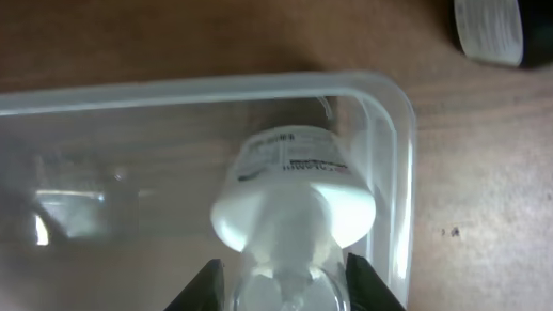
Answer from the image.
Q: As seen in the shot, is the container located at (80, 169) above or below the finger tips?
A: Above.
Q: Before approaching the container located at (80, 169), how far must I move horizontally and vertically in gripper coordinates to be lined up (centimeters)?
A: Left: 13.2cm and down: 3.9cm.
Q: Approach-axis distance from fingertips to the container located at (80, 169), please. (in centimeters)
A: 13.8cm.
